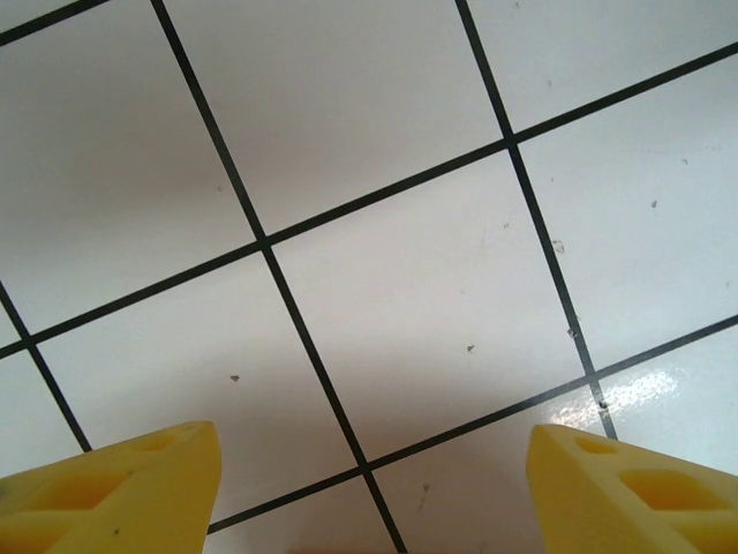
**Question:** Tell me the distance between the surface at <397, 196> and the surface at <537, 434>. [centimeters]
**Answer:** 10.5 centimeters

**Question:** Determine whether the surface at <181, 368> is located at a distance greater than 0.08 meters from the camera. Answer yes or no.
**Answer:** yes

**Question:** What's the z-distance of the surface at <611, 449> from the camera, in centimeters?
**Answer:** 7.7 centimeters

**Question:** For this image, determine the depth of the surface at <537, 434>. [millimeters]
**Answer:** 89 millimeters

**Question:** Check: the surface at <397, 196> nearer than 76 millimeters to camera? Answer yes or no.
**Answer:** no

